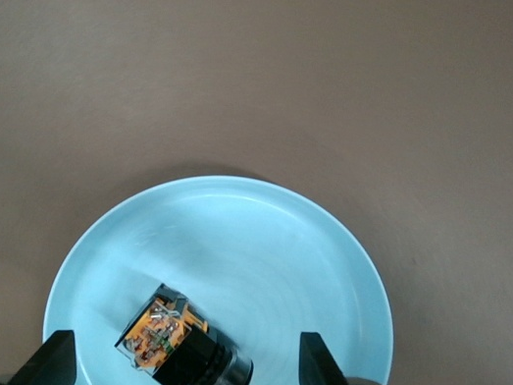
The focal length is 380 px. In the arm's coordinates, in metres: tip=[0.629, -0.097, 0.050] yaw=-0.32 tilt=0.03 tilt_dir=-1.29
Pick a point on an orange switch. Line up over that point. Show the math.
Orange switch: at (182, 351)
Spot straight below the gripper: (190, 322)
Offset right in the image ≈ -0.004 m
Offset up in the image ≈ -0.013 m
Image right, in the arm's axes = (cos(yaw), sin(yaw)) = (cos(-0.32), sin(-0.32)) = (0.949, -0.315)
Image up, in the arm's axes = (-sin(yaw), cos(yaw)) = (0.315, 0.949)
Move = offset right · image right + offset up · image up = -0.004 · (0.949, -0.315) + (-0.013) · (0.315, 0.949) = (-0.008, -0.011) m
New position = tip + move = (0.629, -0.097) + (-0.008, -0.011) = (0.621, -0.108) m
Distance to move = √((-0.008)² + (-0.011)²) = 0.014 m
Already lined up (within 0.02 m)? 0.014 < 0.02, so yes
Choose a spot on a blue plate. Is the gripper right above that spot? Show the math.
Blue plate: at (236, 234)
Spot straight below the gripper: (190, 322)
Offset right in the image ≈ 0.026 m
Offset up in the image ≈ 0.042 m
Image right, in the arm's axes = (cos(yaw), sin(yaw)) = (cos(-0.32), sin(-0.32)) = (0.949, -0.315)
Image up, in the arm's axes = (-sin(yaw), cos(yaw)) = (0.315, 0.949)
Move = offset right · image right + offset up · image up = 0.026 · (0.949, -0.315) + 0.042 · (0.315, 0.949) = (0.038, 0.032) m
New position = tip + move = (0.629, -0.097) + (0.038, 0.032) = (0.667, -0.065) m
Distance to move = √(0.038² + 0.032²) = 0.050 m
Lined up (within 0.02 m)? 0.050 ≥ 0.02, so no
